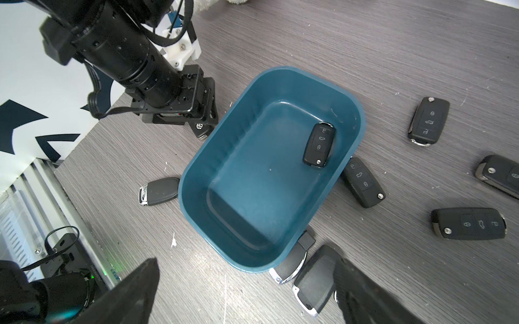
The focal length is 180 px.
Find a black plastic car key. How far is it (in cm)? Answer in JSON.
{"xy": [314, 286], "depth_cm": 22.1}
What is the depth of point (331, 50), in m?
0.33
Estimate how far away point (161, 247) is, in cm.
29.9
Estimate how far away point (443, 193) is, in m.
0.23
